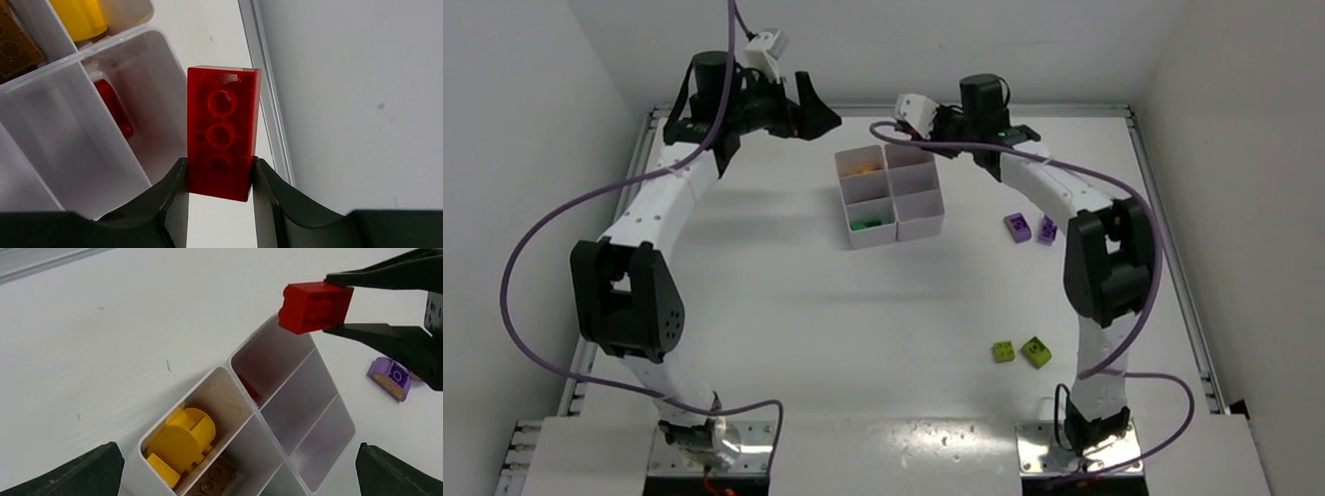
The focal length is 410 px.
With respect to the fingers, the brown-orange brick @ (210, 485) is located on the left.
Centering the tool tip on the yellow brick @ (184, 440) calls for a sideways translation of 2.1 inches left.
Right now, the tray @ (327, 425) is 11.8 inches from the gripper tips.
